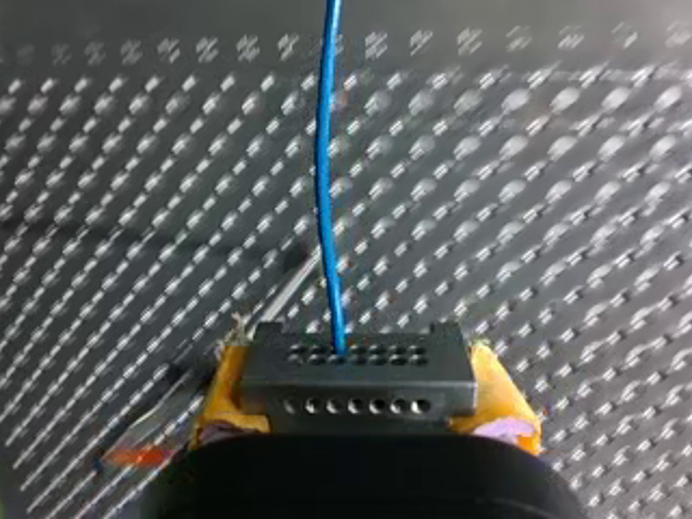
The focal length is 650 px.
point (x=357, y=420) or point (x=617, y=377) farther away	point (x=617, y=377)
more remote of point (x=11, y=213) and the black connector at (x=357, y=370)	point (x=11, y=213)
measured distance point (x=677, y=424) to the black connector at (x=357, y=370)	271mm
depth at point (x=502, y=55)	274mm
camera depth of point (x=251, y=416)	112mm
